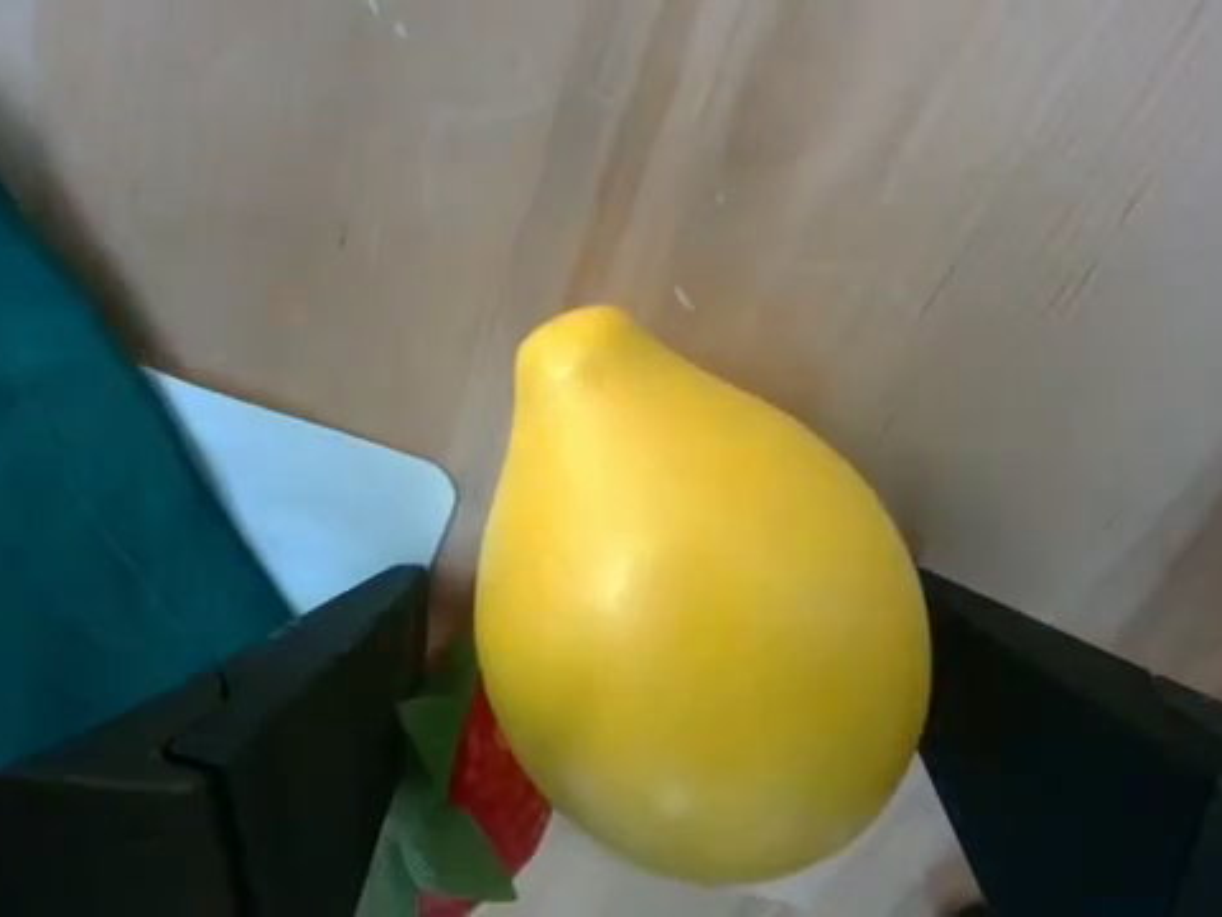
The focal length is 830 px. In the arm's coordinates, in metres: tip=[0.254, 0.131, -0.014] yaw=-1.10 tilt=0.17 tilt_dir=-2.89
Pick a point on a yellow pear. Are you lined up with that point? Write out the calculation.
Yellow pear: at (696, 638)
Going straight down, the gripper lands at: (675, 609)
Gap right in the image ≈ -0.001 m
Gap up in the image ≈ 0.020 m (measured parallel to the ground, though from here the point appears below the landing spot)
Image right, in the arm's axes = (cos(yaw), sin(yaw)) = (cos(-1.10), sin(-1.10)) = (0.454, -0.891)
Image up, in the arm's axes = (-sin(yaw), cos(yaw)) = (0.891, 0.454)
Move = gap right · image right + gap up · image up = -0.001 · (0.454, -0.891) + 0.020 · (0.891, 0.454) = (0.017, 0.010) m
Goal = tip + move = (0.254, 0.131) + (0.017, 0.010) = (0.271, 0.141) m
Distance to move = √(0.017² + 0.010²) = 0.01972 m
Lined up (within 0.02 m)? 0.01972 < 0.02, so yes
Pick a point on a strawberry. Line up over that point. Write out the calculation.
Strawberry: at (500, 793)
Going straight down, the gripper lands at: (675, 609)
Gap right in the image ≈ -0.023 m
Gap up in the image ≈ -0.016 m
Image right, in the arm's axes = (cos(yaw), sin(yaw)) = (cos(-1.10), sin(-1.10)) = (0.454, -0.891)
Image up, in the arm's axes = (-sin(yaw), cos(yaw)) = (0.891, 0.454)
Move = gap right · image right + gap up · image up = -0.023 · (0.454, -0.891) + (-0.016) · (0.891, 0.454) = (-0.025, 0.013) m
Goal = tip + move = (0.254, 0.131) + (-0.025, 0.013) = (0.229, 0.144) m
Distance to move = √((-0.025)² + 0.013²) = 0.028 m
Lined up before moving (within 0.02 m)? 0.028 ≥ 0.02, so no
